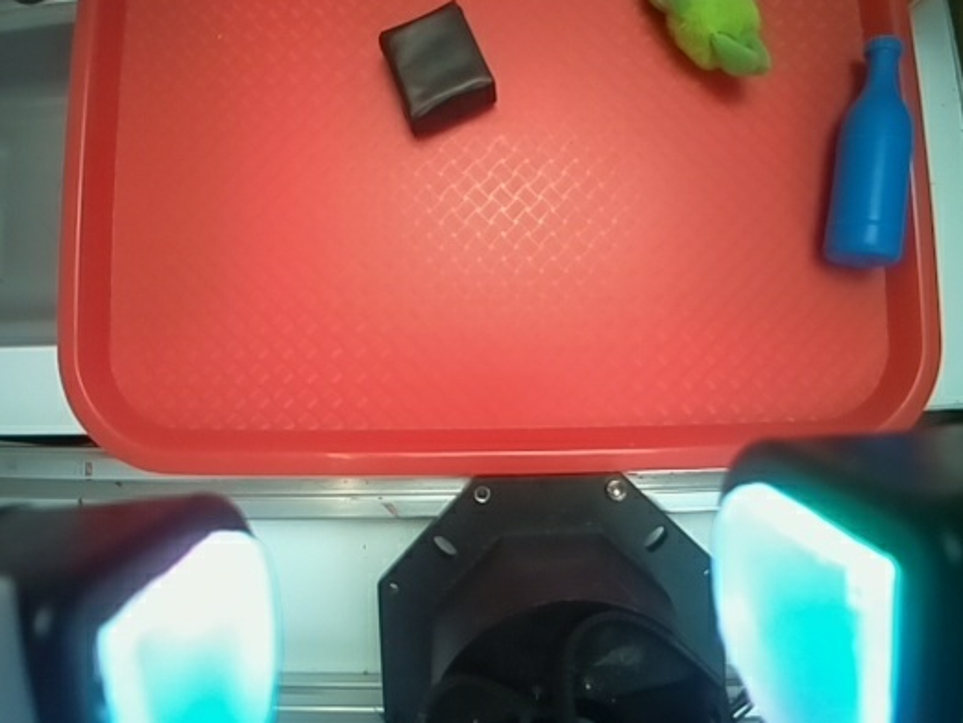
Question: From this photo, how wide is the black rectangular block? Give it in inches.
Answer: 1.8 in

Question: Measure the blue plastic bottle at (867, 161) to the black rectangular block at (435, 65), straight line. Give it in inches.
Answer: 8.7 in

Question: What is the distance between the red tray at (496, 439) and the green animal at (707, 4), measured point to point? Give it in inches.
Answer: 9.3 in

